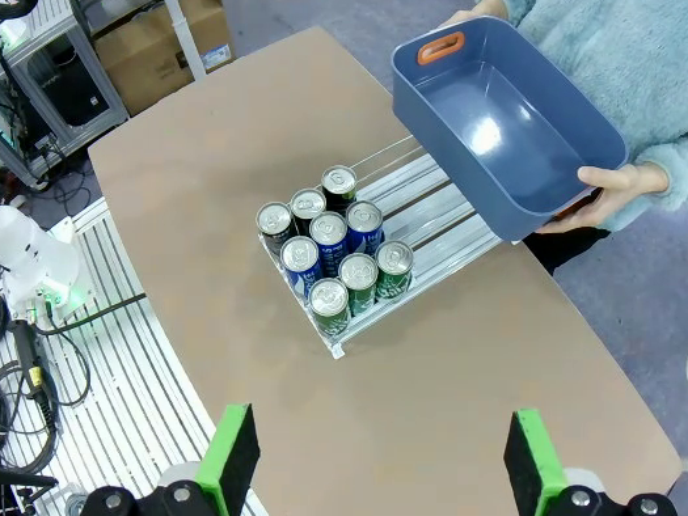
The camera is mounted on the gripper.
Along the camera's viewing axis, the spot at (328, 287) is 61.1cm out.
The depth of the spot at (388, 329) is 72.7cm.
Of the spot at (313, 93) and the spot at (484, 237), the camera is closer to the spot at (484, 237).
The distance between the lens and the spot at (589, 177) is 46.0cm.
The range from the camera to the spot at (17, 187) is 192.4cm.
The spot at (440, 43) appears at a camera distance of 58.0cm.
